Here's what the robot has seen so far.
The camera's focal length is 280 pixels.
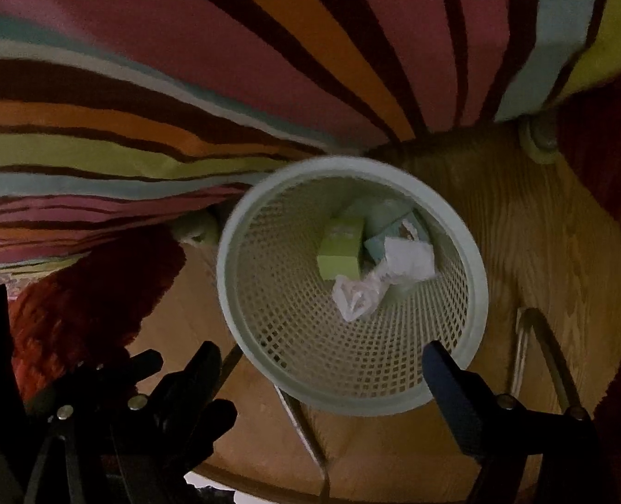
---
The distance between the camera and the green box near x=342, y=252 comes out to 37 cm.
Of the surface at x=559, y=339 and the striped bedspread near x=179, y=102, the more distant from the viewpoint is the surface at x=559, y=339.
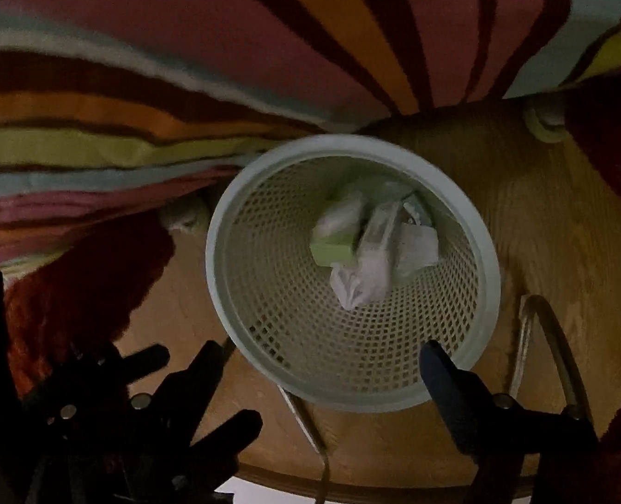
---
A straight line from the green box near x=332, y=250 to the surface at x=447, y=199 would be 20 cm long.
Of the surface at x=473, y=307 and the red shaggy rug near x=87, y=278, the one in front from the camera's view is the surface at x=473, y=307.
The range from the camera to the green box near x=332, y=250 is 36 cm.
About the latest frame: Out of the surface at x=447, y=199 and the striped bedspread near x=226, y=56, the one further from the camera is the surface at x=447, y=199.
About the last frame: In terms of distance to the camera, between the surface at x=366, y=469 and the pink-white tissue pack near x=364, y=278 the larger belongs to the surface at x=366, y=469.
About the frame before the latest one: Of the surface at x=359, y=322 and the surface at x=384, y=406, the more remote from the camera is the surface at x=359, y=322.
